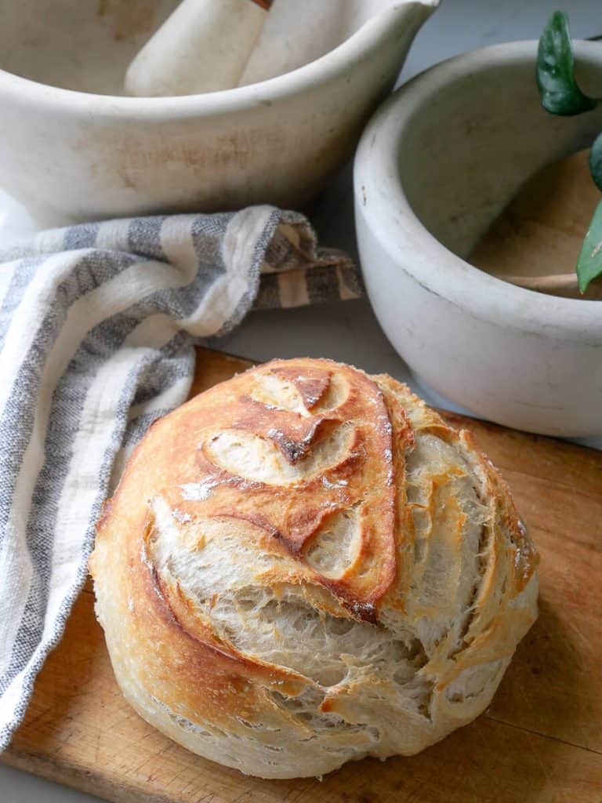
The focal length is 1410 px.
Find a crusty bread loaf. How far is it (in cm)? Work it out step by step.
Location: (309, 571)
Opposite edges: (94, 574), (534, 571)
Apparent size = sqrt((534 - 94)^2 + (574 - 571)^2) = 440 px
Real size: about 20.0 cm
Depth = focal length * real size / apparent size = 1410 * 20.0 / 440 = 64.1 cm
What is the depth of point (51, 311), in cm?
79.4
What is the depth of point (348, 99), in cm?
78.9
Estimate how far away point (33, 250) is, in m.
0.848
